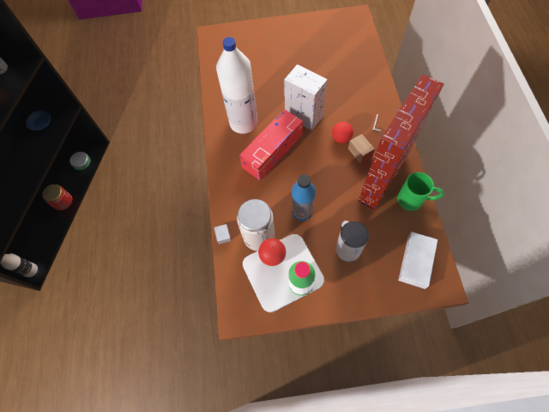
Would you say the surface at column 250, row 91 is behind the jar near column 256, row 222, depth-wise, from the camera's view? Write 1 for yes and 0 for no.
1
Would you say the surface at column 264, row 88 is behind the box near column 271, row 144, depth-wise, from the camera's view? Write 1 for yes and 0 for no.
1
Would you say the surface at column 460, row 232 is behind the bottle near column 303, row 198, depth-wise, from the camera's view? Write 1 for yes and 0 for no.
1
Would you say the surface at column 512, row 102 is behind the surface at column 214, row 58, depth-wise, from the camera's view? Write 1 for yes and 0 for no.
0
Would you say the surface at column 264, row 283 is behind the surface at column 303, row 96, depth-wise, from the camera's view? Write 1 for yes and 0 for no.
0
